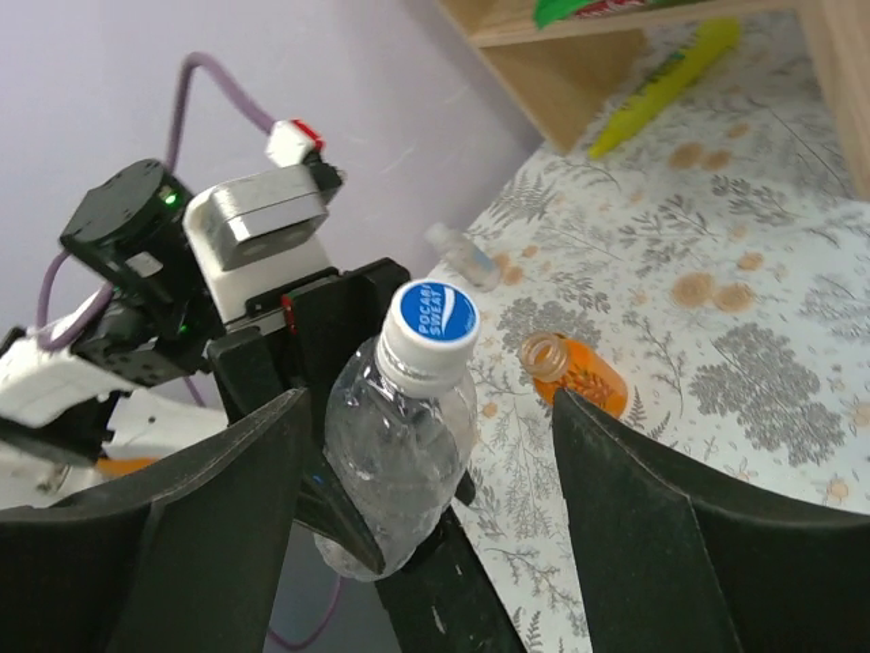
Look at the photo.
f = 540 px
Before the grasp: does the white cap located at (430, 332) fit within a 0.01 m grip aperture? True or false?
False
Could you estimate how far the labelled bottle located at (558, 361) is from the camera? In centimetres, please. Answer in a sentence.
The depth of the labelled bottle located at (558, 361) is 45.0 cm.
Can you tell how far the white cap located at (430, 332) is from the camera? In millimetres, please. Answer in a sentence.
The white cap located at (430, 332) has a depth from the camera of 164 mm.
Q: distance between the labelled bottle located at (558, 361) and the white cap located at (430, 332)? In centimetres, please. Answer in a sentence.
The 3D distance between the labelled bottle located at (558, 361) and the white cap located at (430, 332) comes to 30.6 cm.
